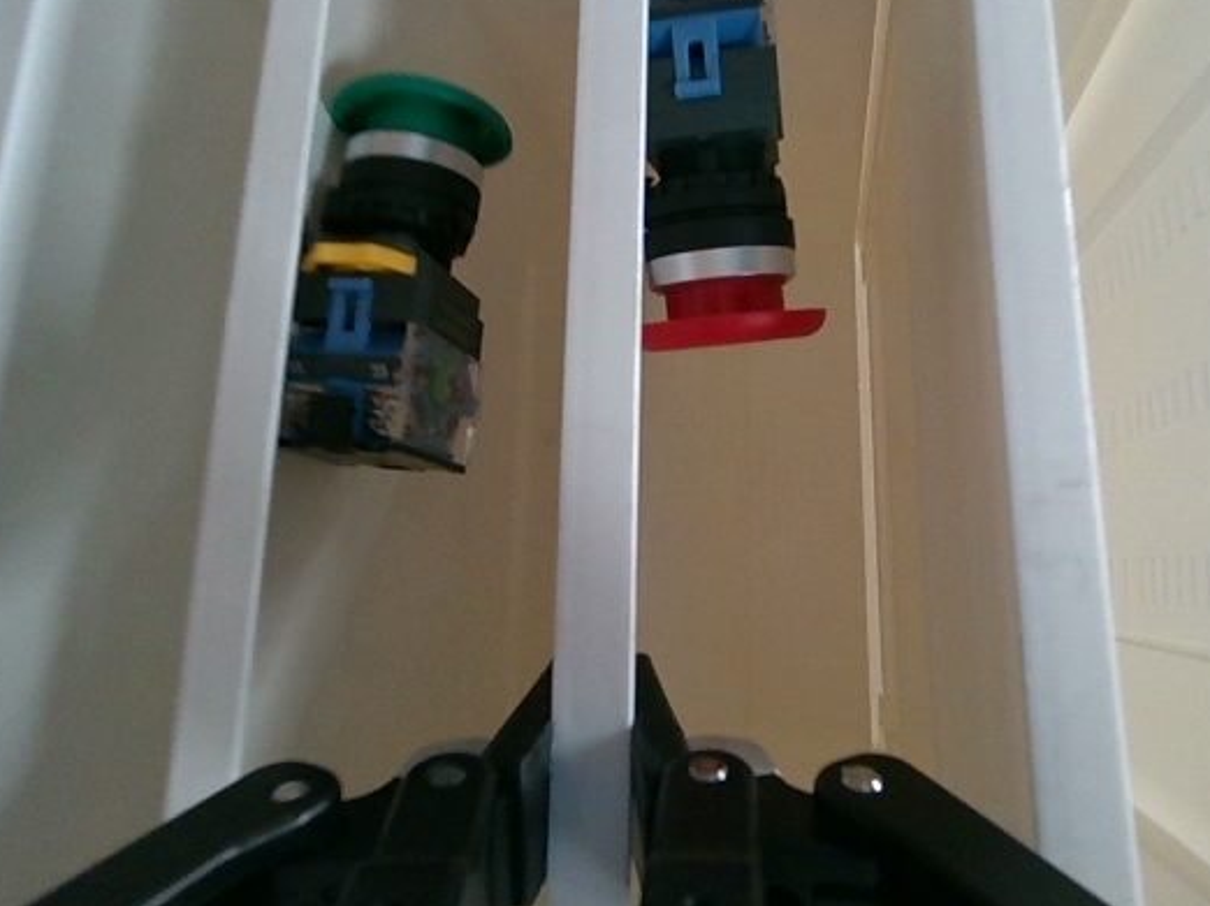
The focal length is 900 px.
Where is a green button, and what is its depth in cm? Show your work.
Pixel: (395, 288)
Endpoints: (372, 464), (420, 78)
Size in pixels = sqrt((420 - 372)^2 + (464 - 78)^2) = 389 px
True size ≈ 7.5 cm
Distance = focal length * true size / size in pixels = 900 * 7.5 / 389 = 17.4 cm
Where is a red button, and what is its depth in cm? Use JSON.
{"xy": [717, 147], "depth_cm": 16.6}
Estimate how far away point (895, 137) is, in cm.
25.6
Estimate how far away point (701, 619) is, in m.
0.43
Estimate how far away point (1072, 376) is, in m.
0.12
